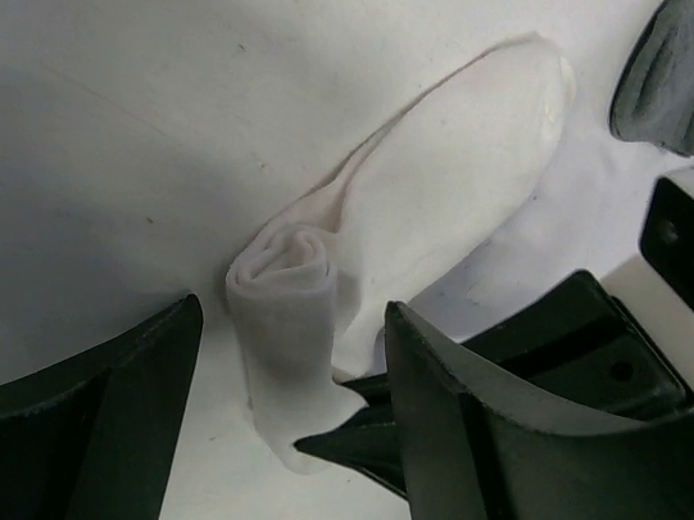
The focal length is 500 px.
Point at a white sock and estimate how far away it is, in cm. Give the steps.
Position in the image: (430, 185)
Endpoints: (249, 396), (533, 36)
Apparent size = √((533 - 249)² + (396 - 36)²) = 459 px
True size ≈ 17.9 cm
Depth = focal length × true size / apparent size = 500 × 17.9 / 459 = 19.5 cm
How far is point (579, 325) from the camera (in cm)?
17.9
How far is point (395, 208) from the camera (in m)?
0.191
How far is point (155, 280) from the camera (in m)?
0.138
